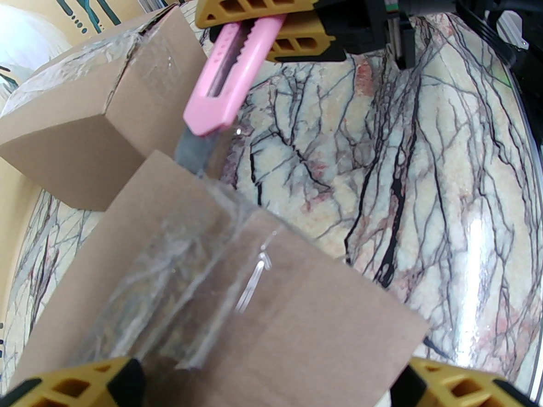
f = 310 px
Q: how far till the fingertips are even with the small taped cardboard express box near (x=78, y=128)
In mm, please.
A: 126 mm.
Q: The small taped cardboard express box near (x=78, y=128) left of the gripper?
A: Yes.
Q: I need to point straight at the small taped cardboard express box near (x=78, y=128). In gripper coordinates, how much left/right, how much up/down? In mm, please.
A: 117 mm to the left and 64 mm up.
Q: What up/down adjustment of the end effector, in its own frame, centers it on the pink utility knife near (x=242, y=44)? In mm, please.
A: 101 mm up.
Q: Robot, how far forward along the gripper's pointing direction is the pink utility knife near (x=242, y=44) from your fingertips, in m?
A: 0.088 m.
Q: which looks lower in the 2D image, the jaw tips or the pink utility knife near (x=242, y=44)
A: The jaw tips.
